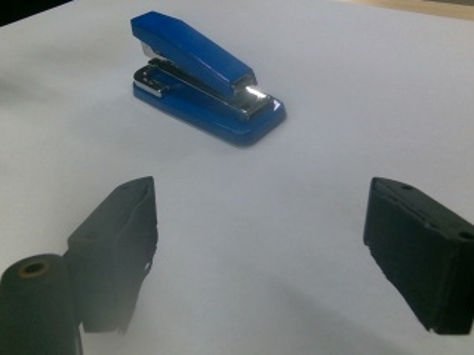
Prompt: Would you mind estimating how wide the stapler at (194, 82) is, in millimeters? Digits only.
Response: 56

